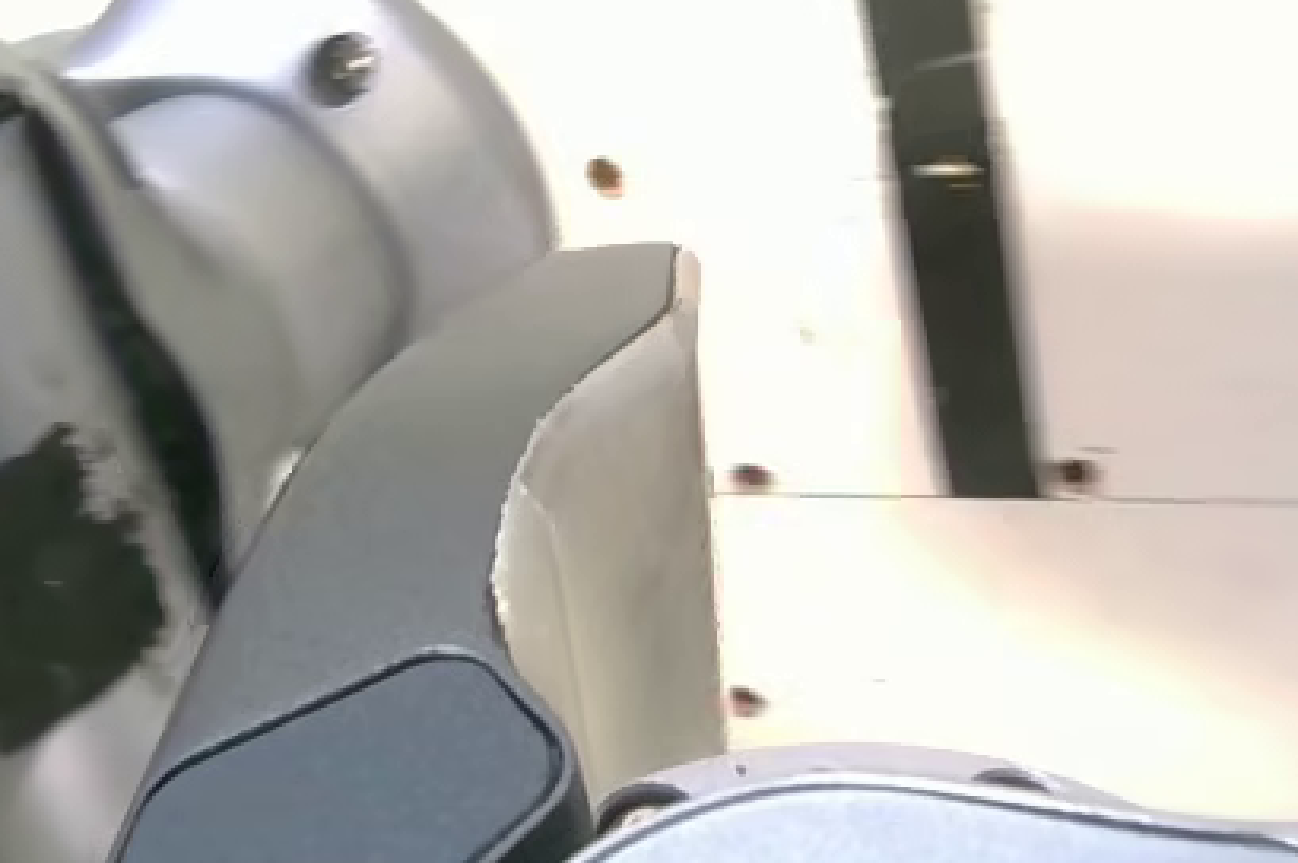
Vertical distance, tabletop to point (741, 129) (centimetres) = 0.0
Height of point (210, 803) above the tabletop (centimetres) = 16.3
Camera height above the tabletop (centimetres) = 19.6
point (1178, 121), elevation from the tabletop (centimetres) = 0.0
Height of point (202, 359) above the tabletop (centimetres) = 7.3
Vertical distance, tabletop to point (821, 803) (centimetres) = 15.7
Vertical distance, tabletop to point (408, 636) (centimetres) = 15.0
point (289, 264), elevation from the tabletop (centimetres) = 4.4
